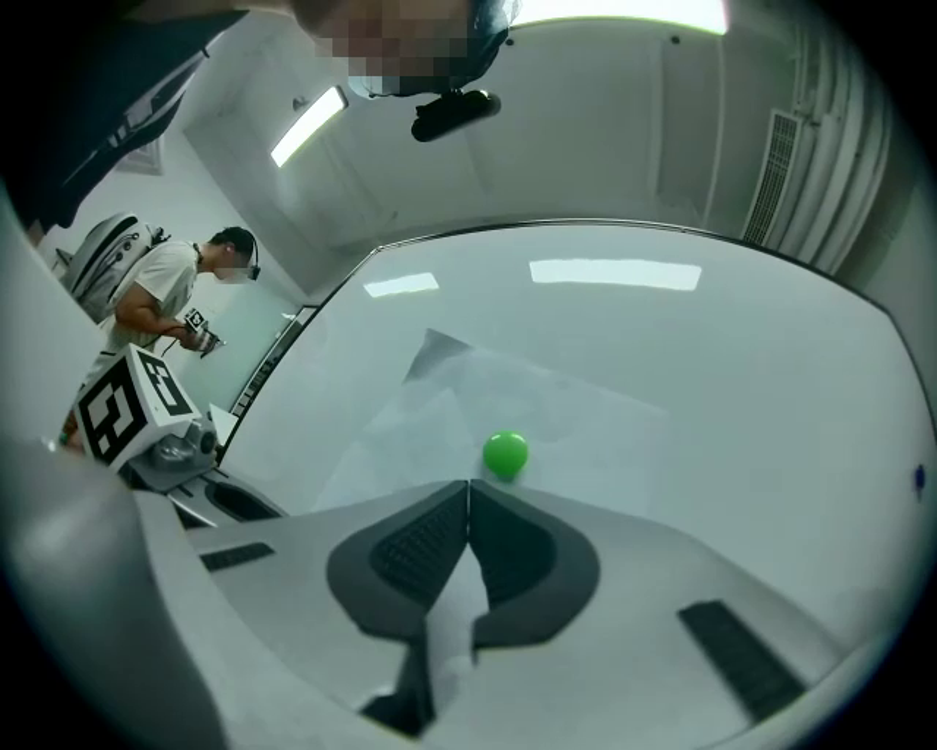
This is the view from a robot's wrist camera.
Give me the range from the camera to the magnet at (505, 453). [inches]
5in.
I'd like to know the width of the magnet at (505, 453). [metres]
0.03m.
